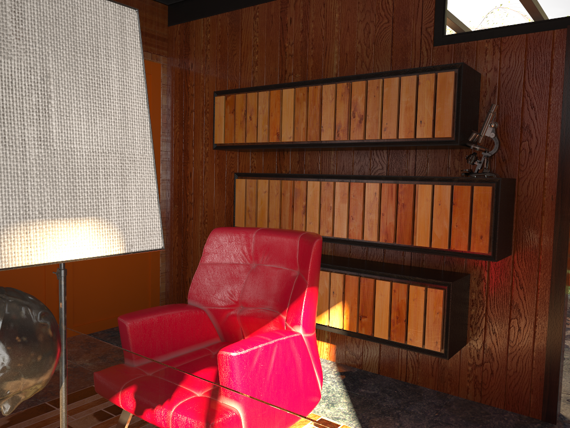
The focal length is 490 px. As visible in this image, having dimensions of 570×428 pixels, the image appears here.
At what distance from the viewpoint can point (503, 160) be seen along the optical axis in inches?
99.6

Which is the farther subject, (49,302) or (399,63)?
(49,302)

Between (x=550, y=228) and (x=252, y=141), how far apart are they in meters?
1.73

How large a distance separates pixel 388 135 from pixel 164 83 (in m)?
2.21

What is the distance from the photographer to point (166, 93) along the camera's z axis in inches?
159

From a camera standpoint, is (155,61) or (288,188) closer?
(288,188)

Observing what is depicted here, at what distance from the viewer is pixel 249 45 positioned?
11.5 feet

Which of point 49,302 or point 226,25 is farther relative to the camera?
point 226,25

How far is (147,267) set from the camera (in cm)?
402

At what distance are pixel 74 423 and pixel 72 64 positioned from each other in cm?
87

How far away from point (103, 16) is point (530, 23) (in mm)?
2484

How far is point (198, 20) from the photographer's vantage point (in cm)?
379

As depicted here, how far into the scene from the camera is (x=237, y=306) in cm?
212

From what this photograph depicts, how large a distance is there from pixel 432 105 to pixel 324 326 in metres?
1.36

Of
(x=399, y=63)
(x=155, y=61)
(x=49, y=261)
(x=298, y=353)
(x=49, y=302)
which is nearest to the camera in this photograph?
(x=49, y=261)

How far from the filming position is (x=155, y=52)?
392cm

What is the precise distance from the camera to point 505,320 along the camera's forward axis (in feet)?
8.39

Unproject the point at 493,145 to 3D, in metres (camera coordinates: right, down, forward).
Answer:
(1.08, -0.36, 2.55)

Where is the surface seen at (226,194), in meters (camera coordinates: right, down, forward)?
(-0.44, -0.15, 3.70)

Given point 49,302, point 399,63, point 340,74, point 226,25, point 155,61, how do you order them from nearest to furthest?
point 399,63 < point 340,74 < point 49,302 < point 226,25 < point 155,61

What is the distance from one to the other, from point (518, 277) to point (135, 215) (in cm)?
240

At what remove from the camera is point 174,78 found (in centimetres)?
399

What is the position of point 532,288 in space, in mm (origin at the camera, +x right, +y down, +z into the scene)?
(1240, 373, 2475)
